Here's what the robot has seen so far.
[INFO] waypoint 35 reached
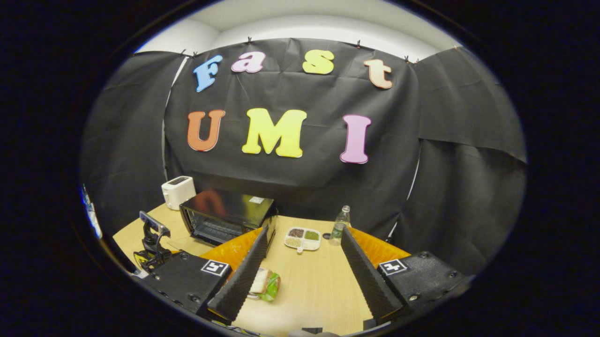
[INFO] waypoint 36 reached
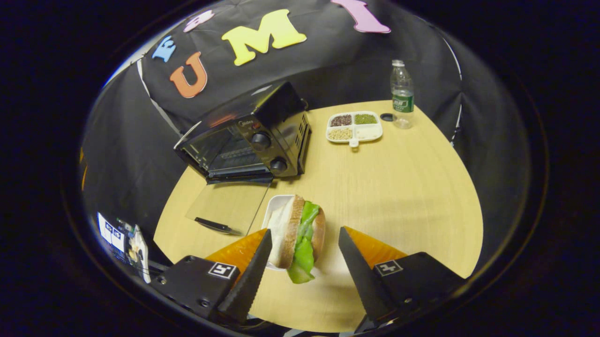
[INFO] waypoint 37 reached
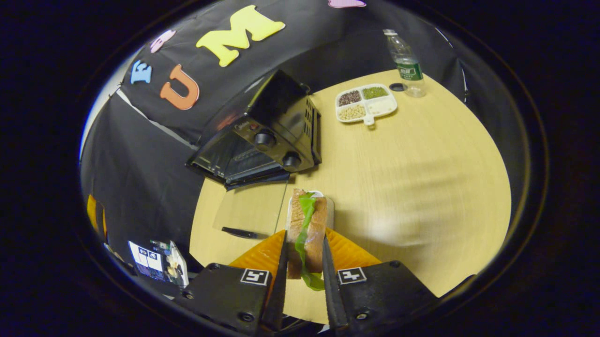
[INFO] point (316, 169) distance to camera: 31 cm
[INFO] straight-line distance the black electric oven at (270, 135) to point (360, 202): 18 cm
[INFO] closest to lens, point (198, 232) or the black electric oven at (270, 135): the black electric oven at (270, 135)
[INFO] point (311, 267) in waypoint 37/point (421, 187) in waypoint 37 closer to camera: point (311, 267) in waypoint 37
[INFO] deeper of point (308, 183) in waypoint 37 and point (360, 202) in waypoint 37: point (308, 183) in waypoint 37
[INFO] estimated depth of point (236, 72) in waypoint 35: 67 cm
